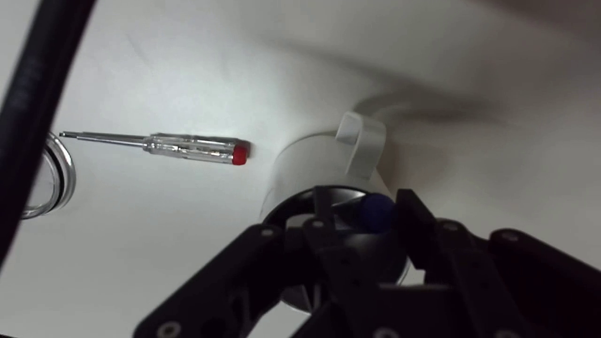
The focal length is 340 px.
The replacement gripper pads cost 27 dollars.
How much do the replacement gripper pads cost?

The replacement gripper pads cost 27 dollars.

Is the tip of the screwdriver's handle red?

Yes, it's red.

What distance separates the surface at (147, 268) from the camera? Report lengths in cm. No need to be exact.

Depth: 30 cm.

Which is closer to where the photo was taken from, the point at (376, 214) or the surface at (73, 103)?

Closer: the point at (376, 214)

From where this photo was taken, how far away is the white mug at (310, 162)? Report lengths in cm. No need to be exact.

I'd say 21 cm.

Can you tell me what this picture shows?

A dark robotic gripper is positioned over a white mug on a pale surface, with a clear-handled screwdriver and a round, shiny object off to the left.

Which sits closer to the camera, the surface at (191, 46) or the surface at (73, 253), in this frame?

It's the surface at (191, 46).

